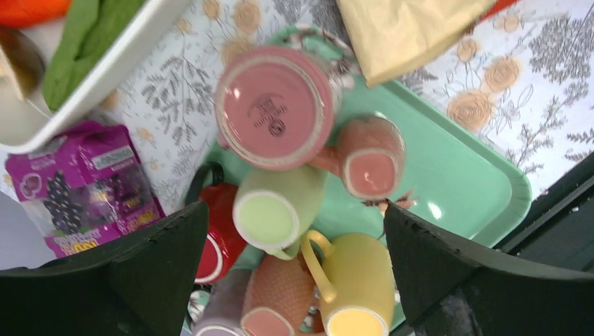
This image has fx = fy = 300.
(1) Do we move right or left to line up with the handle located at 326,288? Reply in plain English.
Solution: Relative to the gripper, the handle located at 326,288 is on the right.
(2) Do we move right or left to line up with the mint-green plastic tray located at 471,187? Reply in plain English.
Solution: Relative to the gripper, the mint-green plastic tray is on the right.
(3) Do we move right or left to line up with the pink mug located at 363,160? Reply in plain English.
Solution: Relative to the gripper, the pink mug located at 363,160 is on the right.
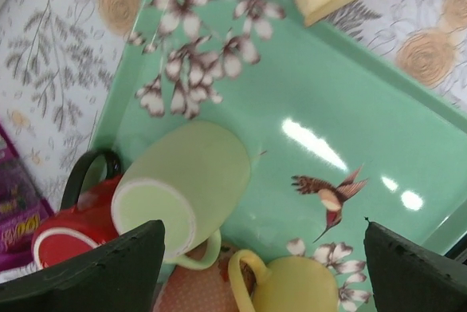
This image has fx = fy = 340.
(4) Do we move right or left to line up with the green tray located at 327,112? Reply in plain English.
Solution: Relative to the gripper, the green tray is on the right.
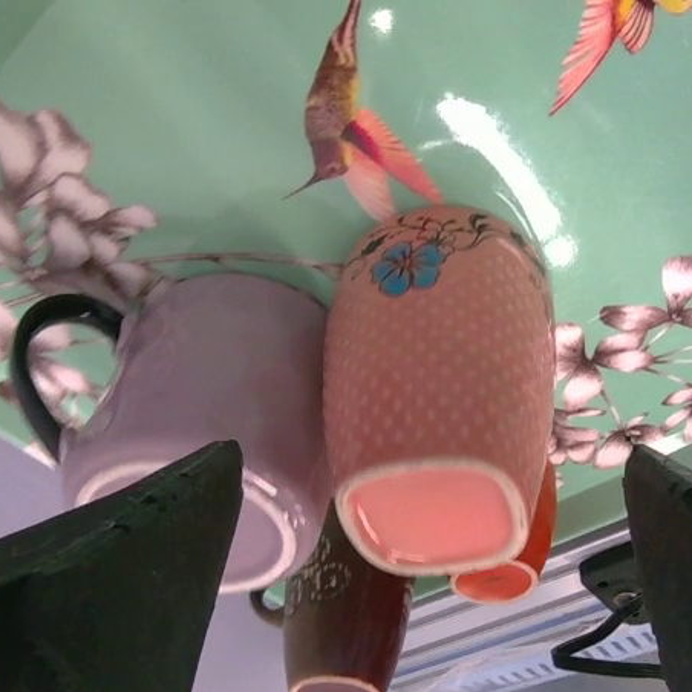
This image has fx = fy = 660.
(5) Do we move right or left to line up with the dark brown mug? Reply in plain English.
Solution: Relative to the gripper, the dark brown mug is on the left.
